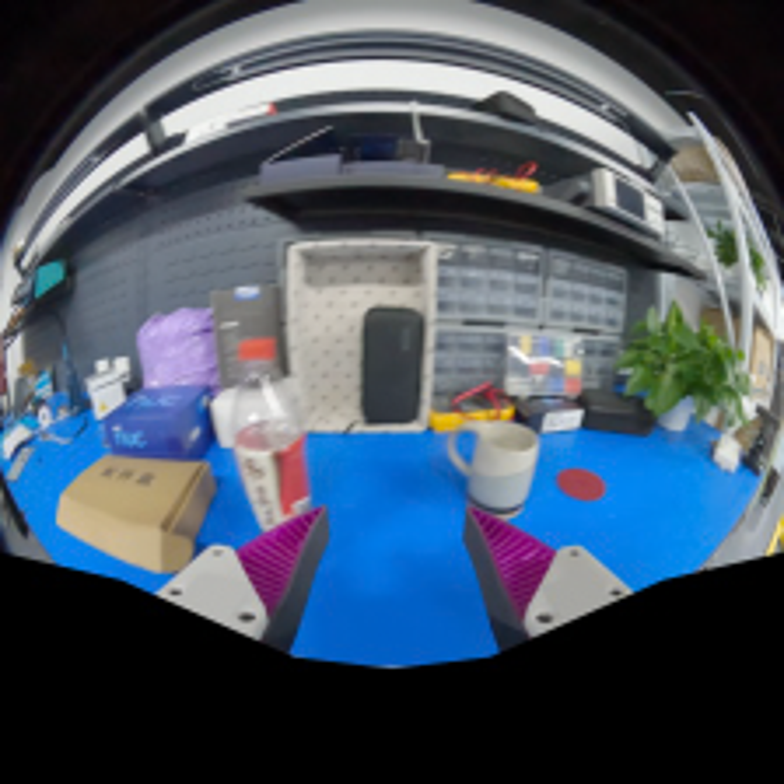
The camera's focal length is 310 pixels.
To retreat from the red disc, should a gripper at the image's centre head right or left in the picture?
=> Left.
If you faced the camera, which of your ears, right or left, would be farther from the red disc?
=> Right.
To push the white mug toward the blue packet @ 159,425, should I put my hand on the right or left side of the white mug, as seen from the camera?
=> Right.
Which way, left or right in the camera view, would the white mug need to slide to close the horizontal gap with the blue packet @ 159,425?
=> Left.
